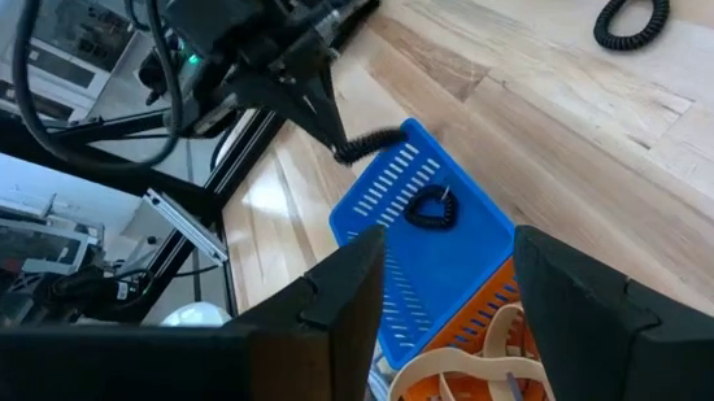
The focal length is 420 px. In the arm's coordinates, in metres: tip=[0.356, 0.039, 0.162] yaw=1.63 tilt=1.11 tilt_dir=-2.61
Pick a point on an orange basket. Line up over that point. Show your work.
Orange basket: pixel (460, 335)
Going straight down, the gripper lands at: (659, 340)
Gap right in the image ~ -0.095 m
Gap up in the image ~ 0.008 m
Image right, in the arm's axes = (cos(yaw), sin(yaw)) = (cos(1.63), sin(1.63)) = (-0.059, 0.998)
Image up, in the arm's axes = (-sin(yaw), cos(yaw)) = (-0.998, -0.059)
Move = gap right * image right + gap up * image up = -0.095 * (-0.059, 0.998) + 0.008 * (-0.998, -0.059) = (-0.002, -0.095) m
Target = tip + move = (0.356, 0.039) + (-0.002, -0.095) = (0.354, -0.056) m
Length of the move = sqrt((-0.002)**2 + (-0.095)**2) = 0.095 m
Lined up already (within 0.02 m)? 0.095 >= 0.02, so no
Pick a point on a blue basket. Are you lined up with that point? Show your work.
Blue basket: pixel (440, 262)
Going straight down, the gripper lands at: (659, 340)
Gap right in the image ~ -0.137 m
Gap up in the image ~ 0.073 m
Image right, in the arm's axes = (cos(yaw), sin(yaw)) = (cos(1.63), sin(1.63)) = (-0.059, 0.998)
Image up, in the arm's axes = (-sin(yaw), cos(yaw)) = (-0.998, -0.059)
Move = gap right * image right + gap up * image up = -0.137 * (-0.059, 0.998) + 0.073 * (-0.998, -0.059) = (-0.065, -0.141) m
Target = tip + move = (0.356, 0.039) + (-0.065, -0.141) = (0.291, -0.102) m
Length of the move = sqrt((-0.065)**2 + (-0.141)**2) = 0.155 m
Lined up (within 0.02 m)? 0.155 >= 0.02, so no
